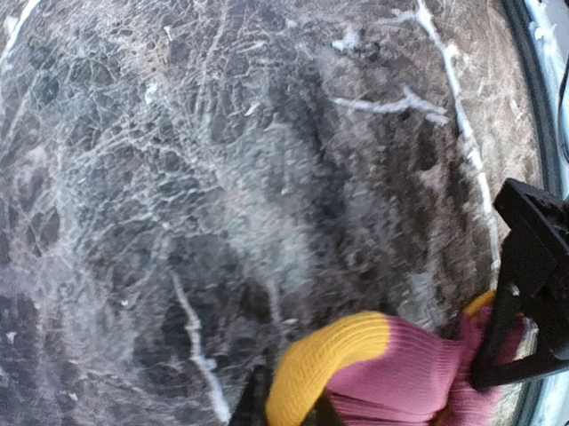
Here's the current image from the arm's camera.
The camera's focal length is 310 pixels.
Give the depth of the surface at x=378, y=403 relative to the camera.
1) 19.5 centimeters
2) 11.1 centimeters
2
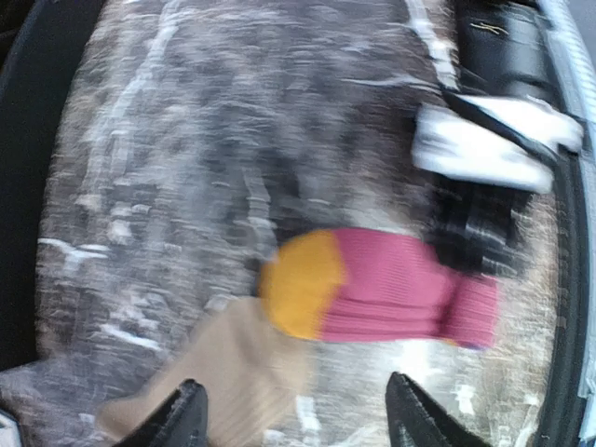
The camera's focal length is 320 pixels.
Give the depth of the surface at x=429, y=277 relative to the camera.
1) 75.7 centimeters
2) 17.8 centimeters
3) 36.7 centimeters
4) 8.6 centimeters
2
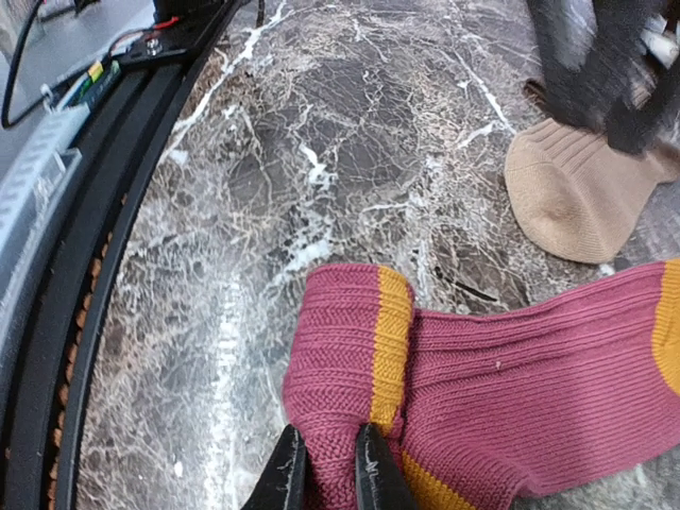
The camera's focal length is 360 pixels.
Give the depth of the surface at x=94, y=393 relative to the camera.
1) 11.0 centimeters
2) 5.1 centimeters
1
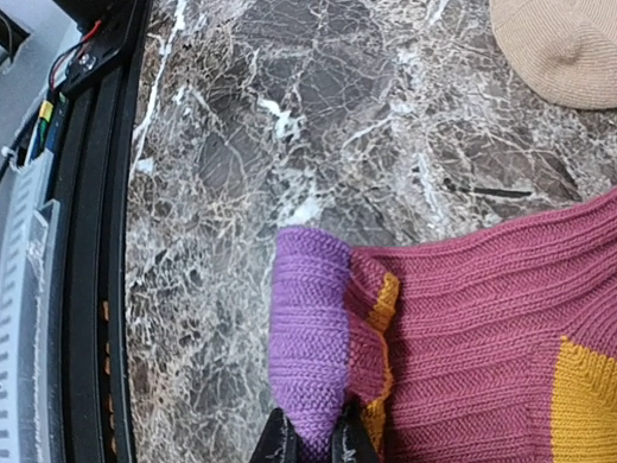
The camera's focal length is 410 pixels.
Give the depth of the surface at x=587, y=0 relative to the camera.
1) 5.5 centimeters
2) 11.3 centimeters
2
